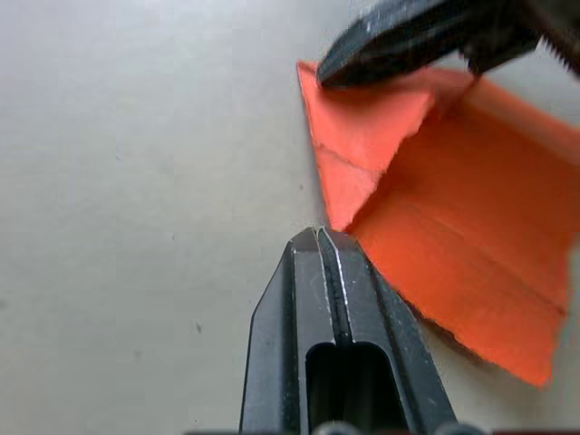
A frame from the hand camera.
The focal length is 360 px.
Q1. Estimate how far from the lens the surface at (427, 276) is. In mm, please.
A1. Close to 112 mm.

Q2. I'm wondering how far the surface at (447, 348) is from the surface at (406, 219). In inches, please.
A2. 1.7 in or so.

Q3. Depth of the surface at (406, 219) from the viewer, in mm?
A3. 123 mm or so.

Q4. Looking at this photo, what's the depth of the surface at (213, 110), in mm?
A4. The surface at (213, 110) sits about 142 mm away.

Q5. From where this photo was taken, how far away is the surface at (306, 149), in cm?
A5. 14.1 cm.

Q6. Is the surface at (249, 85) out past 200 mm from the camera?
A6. Nope.

